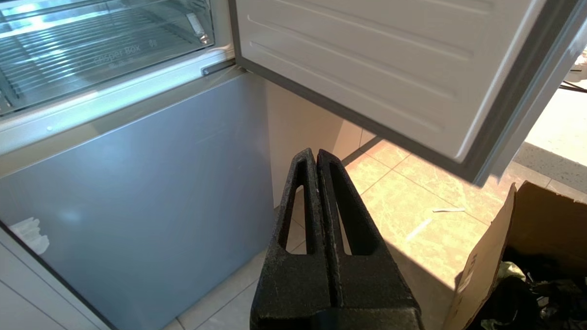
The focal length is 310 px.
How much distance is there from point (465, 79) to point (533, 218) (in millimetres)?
978

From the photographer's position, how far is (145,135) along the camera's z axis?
666 mm

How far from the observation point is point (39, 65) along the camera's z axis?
0.550 meters

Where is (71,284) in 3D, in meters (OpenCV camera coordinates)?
(-0.521, 0.281, 0.724)

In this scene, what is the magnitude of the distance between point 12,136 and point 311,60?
562 millimetres

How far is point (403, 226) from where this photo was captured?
4.750 feet

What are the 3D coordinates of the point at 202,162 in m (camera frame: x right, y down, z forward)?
(-0.241, -0.007, 0.823)

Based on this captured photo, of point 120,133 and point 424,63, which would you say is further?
point 120,133

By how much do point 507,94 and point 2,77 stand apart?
759 millimetres

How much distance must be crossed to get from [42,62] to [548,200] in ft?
4.598

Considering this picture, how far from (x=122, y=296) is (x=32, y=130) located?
518 mm

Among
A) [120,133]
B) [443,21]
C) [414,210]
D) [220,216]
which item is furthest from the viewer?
[414,210]

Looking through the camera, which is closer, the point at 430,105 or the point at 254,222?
the point at 430,105

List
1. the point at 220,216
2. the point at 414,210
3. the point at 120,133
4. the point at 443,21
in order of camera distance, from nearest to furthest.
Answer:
the point at 443,21 → the point at 120,133 → the point at 220,216 → the point at 414,210

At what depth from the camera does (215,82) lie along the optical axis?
74.8 cm

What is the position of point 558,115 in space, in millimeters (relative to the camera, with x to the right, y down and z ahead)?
(453, -84, 545)

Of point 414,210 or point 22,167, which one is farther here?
point 414,210

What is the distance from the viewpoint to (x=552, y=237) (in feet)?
3.619

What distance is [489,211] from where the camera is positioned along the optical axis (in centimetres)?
151.4

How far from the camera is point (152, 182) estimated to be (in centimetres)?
74.1

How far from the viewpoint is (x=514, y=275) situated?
3.162 ft

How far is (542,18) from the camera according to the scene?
0.318 meters

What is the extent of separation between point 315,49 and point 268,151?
47.9 centimetres
